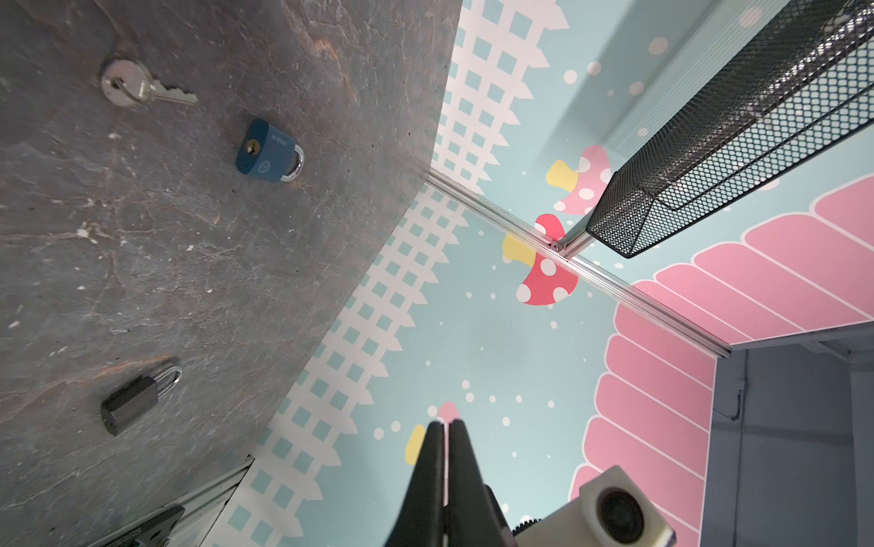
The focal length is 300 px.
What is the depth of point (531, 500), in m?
0.65
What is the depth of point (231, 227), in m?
0.24
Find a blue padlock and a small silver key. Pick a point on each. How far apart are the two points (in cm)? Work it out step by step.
Blue padlock: at (271, 152), depth: about 22.0 cm
Small silver key: at (129, 86), depth: about 13.8 cm
Offset across the image: about 1.9 cm
Depth offset = 22.0 - 13.8 = 8.2 cm
Total distance = sqrt(offset across the image^2 + depth offset^2) = sqrt(1.9^2 + 8.2^2) = 8.4 cm
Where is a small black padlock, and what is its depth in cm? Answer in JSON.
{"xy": [129, 403], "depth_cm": 21.7}
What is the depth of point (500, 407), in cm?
70.5
